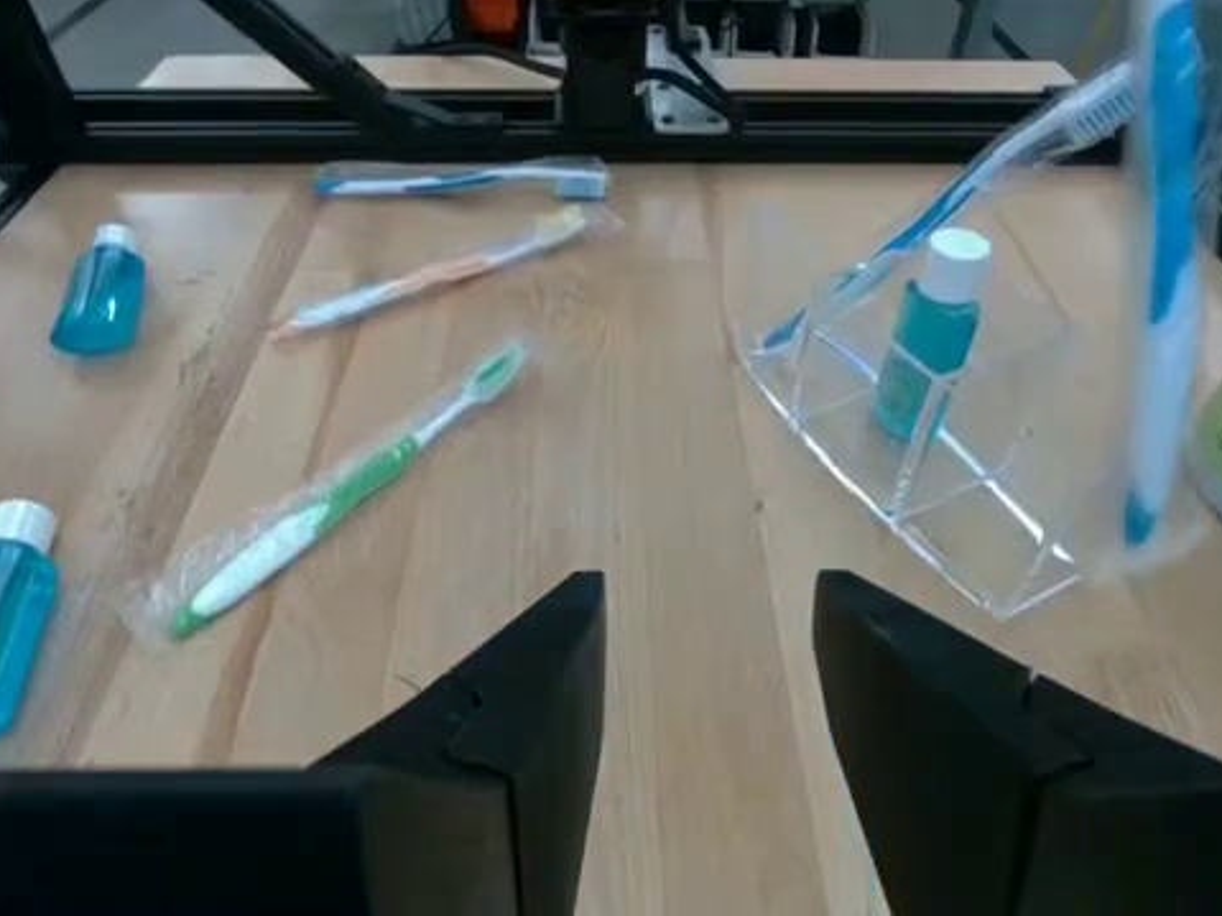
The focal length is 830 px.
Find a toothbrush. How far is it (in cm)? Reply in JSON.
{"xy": [299, 531], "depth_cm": 32.2}
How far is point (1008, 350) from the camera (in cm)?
41.8
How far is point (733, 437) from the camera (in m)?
0.371
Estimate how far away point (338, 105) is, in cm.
52.0
